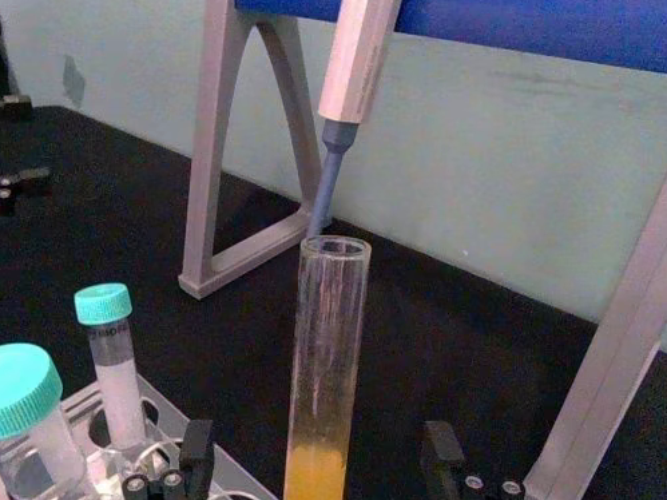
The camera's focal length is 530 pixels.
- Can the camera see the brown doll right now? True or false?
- false
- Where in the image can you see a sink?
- I'd need a view that shows the sink, and this one doesn't.
